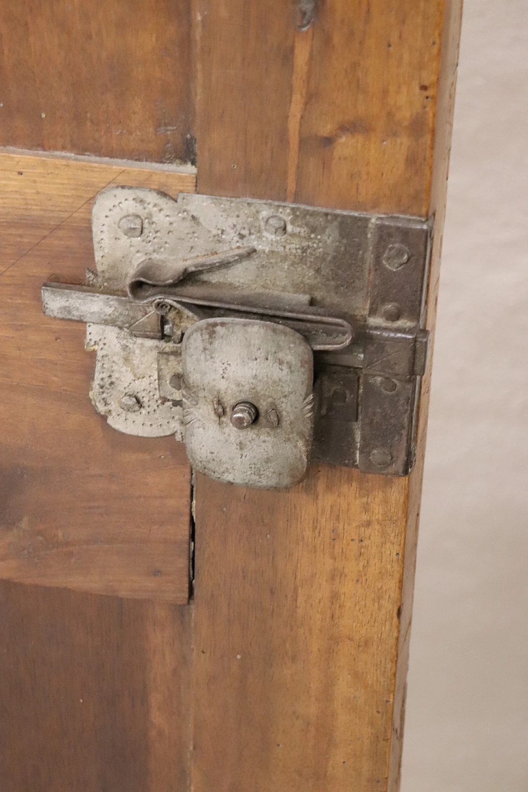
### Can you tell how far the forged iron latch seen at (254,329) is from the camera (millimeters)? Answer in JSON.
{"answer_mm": 875}

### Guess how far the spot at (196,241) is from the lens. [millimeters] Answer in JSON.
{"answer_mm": 896}

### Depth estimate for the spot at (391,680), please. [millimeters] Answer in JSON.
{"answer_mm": 970}

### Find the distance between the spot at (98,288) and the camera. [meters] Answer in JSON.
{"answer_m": 0.923}

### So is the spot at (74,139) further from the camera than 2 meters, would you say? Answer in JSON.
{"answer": false}

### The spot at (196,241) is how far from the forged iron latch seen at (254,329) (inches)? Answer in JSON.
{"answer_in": 2.4}

